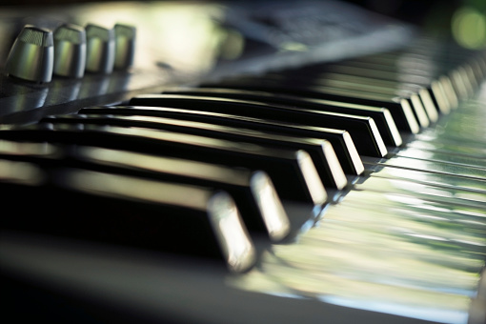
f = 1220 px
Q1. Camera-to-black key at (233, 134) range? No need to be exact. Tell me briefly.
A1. Approximately 31cm.

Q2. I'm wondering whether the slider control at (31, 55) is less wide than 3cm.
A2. yes

